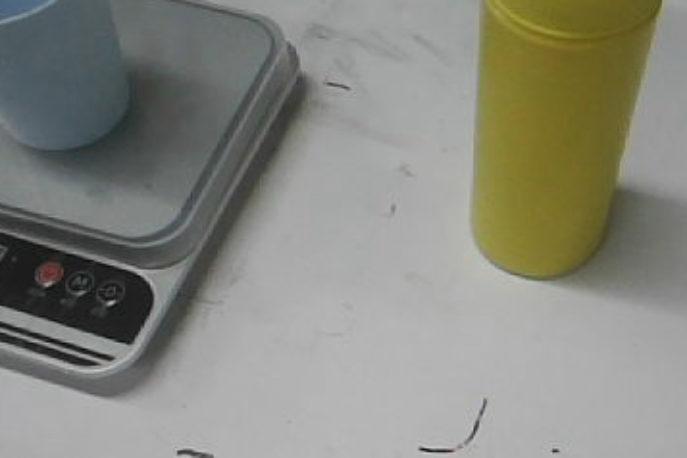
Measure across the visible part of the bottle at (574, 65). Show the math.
Real size ≈ 6.0 cm
Endpoints: (482, 36), (638, 86)
Size in pixels = √((638 − 482)² + (86 − 36)²) = 164 px
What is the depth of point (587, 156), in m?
0.368
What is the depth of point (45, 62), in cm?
36.9
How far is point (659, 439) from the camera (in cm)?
40.2
